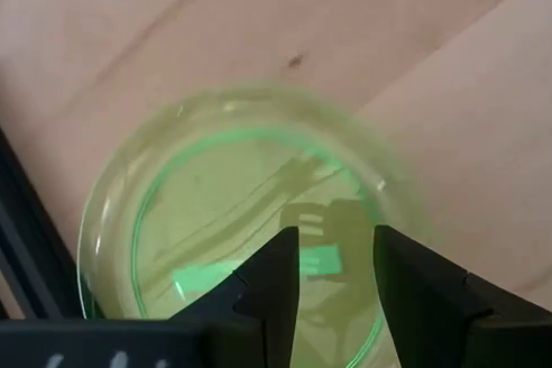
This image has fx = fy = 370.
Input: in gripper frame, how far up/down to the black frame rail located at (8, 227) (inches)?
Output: Down by 1.0 inches.
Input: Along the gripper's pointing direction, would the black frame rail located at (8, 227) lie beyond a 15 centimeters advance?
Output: No.
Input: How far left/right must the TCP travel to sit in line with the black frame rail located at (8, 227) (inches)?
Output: Left by 6.0 inches.
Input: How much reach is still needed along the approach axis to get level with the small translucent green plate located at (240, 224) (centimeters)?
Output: About 5.0 centimeters.
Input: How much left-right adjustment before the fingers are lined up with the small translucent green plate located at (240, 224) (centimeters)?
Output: Left by 3.7 centimeters.
